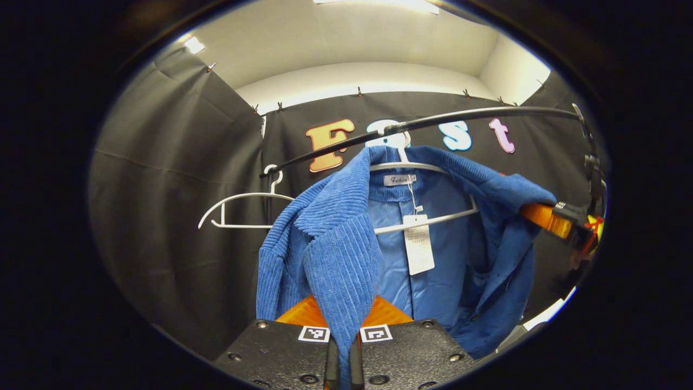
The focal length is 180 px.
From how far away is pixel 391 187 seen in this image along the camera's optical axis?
0.243 m

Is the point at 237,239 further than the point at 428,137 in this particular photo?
No

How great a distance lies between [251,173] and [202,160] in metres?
0.345

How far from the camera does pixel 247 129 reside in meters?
0.811

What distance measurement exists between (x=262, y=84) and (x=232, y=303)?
257.7 cm

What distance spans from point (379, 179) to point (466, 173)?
0.124m

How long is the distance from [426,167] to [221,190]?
748 mm

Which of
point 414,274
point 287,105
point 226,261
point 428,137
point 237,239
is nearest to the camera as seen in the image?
point 414,274

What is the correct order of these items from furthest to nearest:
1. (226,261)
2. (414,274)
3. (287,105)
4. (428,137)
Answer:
(287,105) > (428,137) > (226,261) > (414,274)

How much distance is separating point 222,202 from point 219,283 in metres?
0.442

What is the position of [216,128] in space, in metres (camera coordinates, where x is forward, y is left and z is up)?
(0.565, 0.585, 0.354)

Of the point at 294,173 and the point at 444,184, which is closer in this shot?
the point at 444,184

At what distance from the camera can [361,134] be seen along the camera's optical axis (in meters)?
0.833

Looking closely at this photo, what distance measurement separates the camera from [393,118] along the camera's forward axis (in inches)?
32.33

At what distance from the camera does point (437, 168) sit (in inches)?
9.04

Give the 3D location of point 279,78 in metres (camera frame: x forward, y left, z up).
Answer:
(1.614, 0.862, 1.740)

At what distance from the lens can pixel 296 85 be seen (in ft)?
5.118

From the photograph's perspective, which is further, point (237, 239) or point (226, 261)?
point (237, 239)

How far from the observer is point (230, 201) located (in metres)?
0.651

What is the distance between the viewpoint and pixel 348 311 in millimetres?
85

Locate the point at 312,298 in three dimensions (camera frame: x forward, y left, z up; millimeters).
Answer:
(108, 25, -87)

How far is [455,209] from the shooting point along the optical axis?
0.219 meters

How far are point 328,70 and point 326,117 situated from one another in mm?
1377
